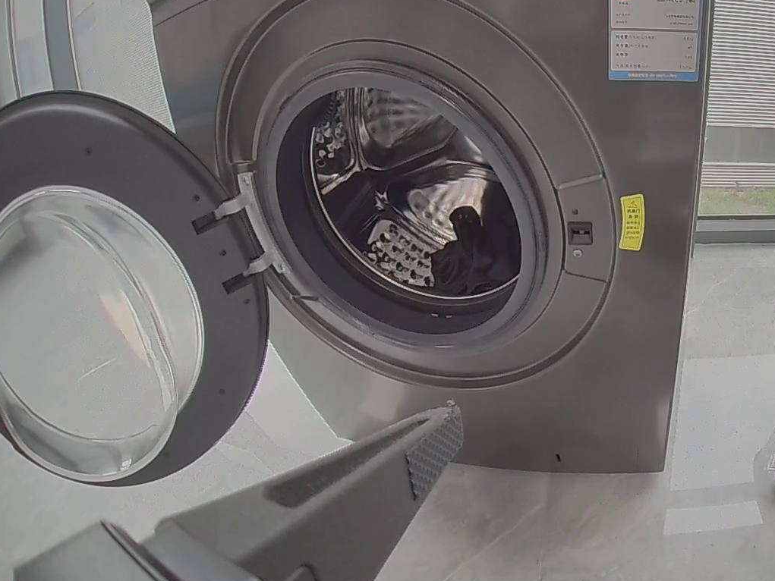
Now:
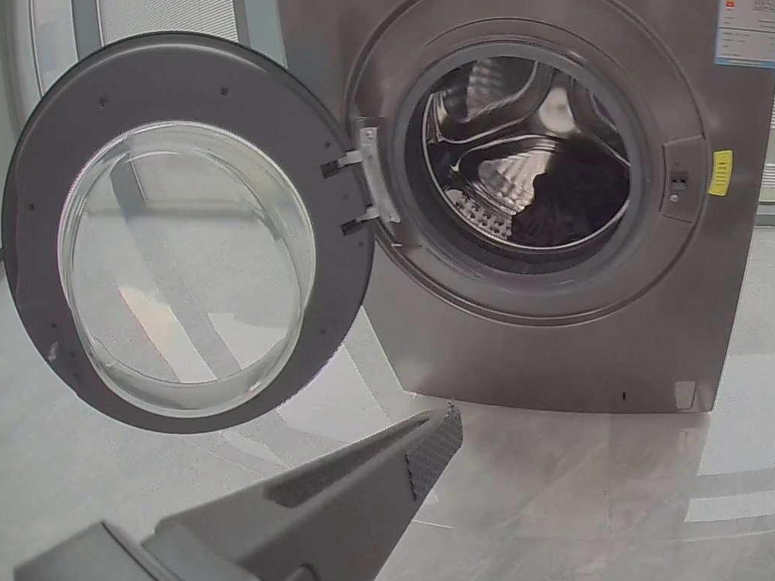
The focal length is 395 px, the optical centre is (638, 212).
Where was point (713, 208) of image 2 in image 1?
[626, 265]
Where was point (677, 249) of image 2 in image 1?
[591, 311]
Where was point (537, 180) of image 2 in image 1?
[456, 214]
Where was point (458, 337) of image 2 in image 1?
[373, 392]
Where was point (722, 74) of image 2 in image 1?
[619, 93]
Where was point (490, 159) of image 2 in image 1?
[418, 188]
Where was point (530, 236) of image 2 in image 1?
[445, 281]
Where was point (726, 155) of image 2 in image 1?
[636, 201]
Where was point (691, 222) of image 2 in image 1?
[604, 279]
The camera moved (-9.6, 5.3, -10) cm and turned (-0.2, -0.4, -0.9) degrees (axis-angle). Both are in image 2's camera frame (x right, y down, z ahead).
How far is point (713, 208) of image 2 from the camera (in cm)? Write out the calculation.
Match in image 1: (626, 265)
Lens distortion: small
Without the rotation = (626, 265) rotated by (0.2, 0.4, 0.9) degrees = (628, 263)
Shift in x = 628 - 713 = -85 px
Pixels from centre = 628 - 638 = -10 px
Depth = (focal length × move right - pixels from centre × move ahead) / shift = (395 × (-9.6) - (-10) × (-10)) / (-85) = (-3792 - 100) / (-85) = -3892 / (-85) = 45.8 cm
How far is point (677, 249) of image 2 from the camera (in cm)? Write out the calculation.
Match in image 1: (591, 311)
Lens distortion: small
Without the rotation = (591, 311) rotated by (0.2, 0.4, 0.9) degrees = (592, 309)
Shift in x = 592 - 677 = -85 px
Pixels from centre = 592 - 638 = -46 px
Depth = (focal length × move right - pixels from centre × move ahead) / shift = (395 × (-9.6) - (-46) × (-10)) / (-85) = (-3792 - 460) / (-85) = -4252 / (-85) = 50.0 cm
